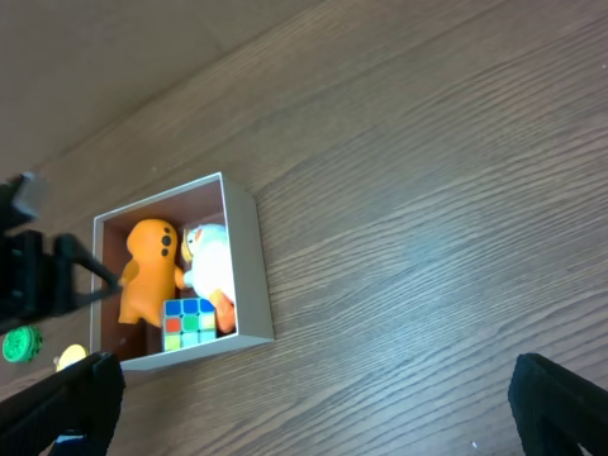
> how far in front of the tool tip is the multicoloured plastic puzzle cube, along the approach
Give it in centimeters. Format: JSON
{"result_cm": 31}
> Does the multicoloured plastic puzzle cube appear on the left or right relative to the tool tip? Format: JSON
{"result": "left"}
